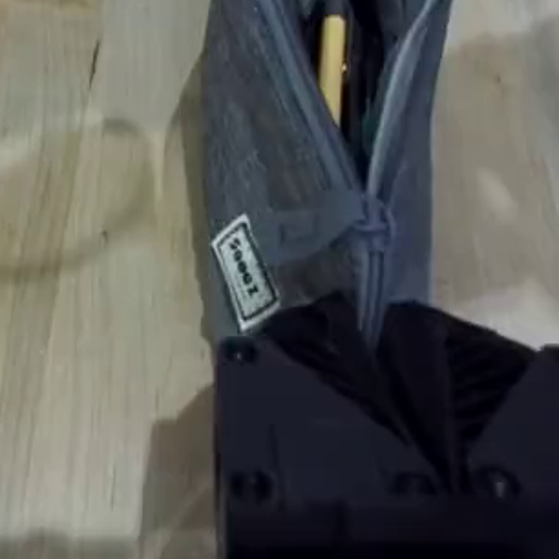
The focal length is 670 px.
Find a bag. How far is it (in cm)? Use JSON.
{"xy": [315, 183], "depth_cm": 20.2}
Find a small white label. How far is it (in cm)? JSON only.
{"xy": [234, 245], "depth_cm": 22.8}
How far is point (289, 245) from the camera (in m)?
0.209
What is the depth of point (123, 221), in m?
0.283
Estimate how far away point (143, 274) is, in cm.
27.3
